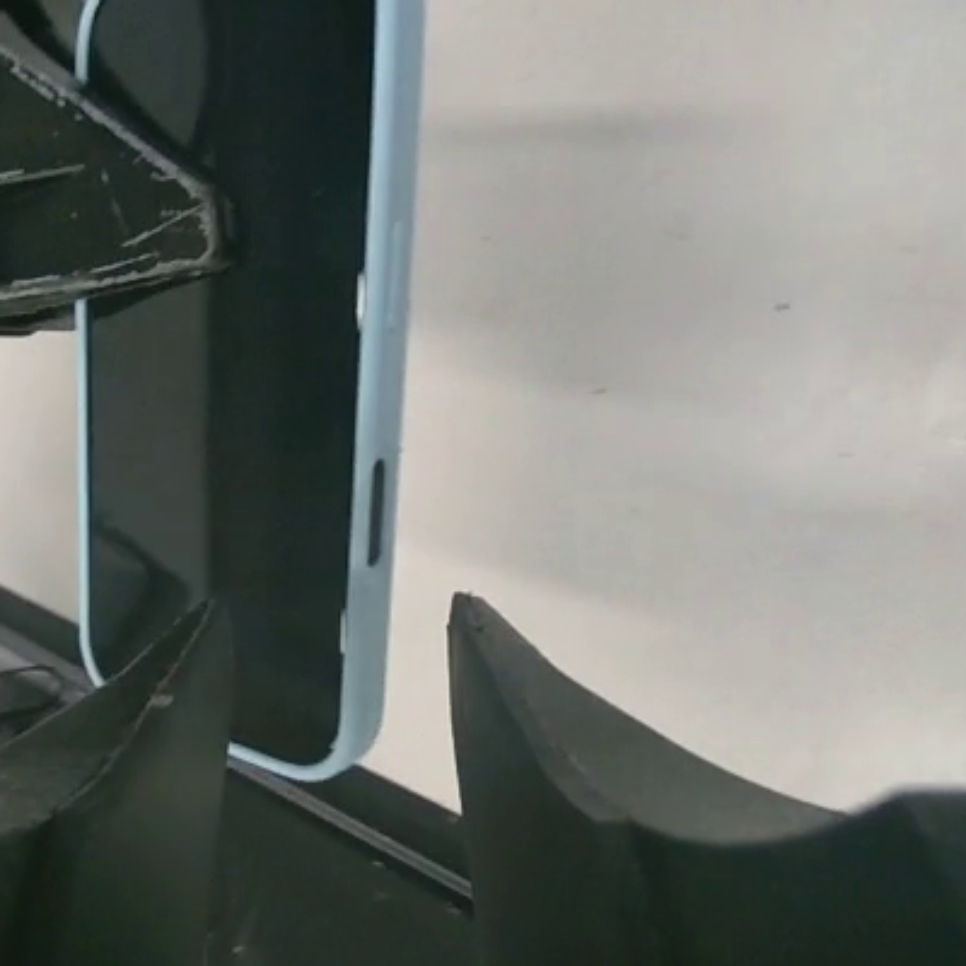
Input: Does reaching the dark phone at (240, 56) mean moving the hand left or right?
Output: left
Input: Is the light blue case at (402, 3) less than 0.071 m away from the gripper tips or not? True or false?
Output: false
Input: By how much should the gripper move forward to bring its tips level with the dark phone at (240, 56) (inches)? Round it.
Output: 3 in
